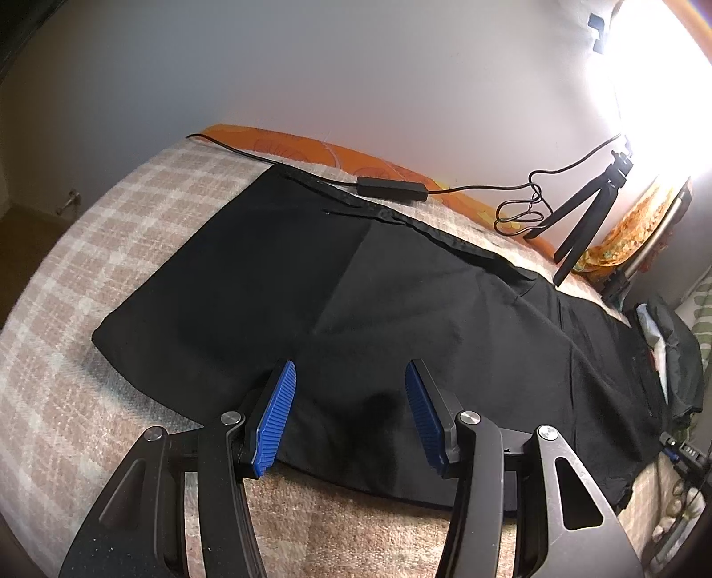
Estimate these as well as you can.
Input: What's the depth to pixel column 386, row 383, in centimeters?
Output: 12.4
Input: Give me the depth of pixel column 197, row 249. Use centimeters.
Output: 14.4
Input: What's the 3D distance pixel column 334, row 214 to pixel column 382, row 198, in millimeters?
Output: 76
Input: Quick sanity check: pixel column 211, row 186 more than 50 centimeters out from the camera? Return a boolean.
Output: False
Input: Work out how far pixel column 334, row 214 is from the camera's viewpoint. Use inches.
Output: 7.6
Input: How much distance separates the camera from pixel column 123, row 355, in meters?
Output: 0.091
